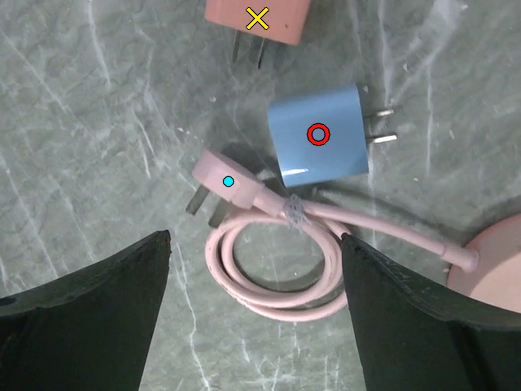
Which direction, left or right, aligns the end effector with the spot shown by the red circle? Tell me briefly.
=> Confirmed: right.
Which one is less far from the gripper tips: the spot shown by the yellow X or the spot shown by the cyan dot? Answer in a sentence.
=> It's the spot shown by the cyan dot.
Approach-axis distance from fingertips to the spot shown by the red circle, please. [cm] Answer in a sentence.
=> That'd be 4.3 cm.
